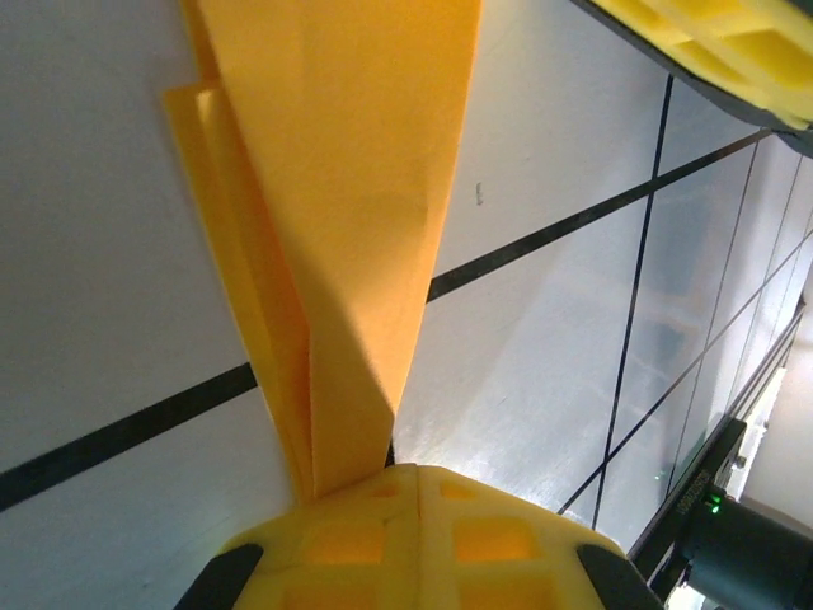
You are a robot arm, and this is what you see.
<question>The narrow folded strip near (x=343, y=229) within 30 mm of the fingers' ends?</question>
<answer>No.</answer>
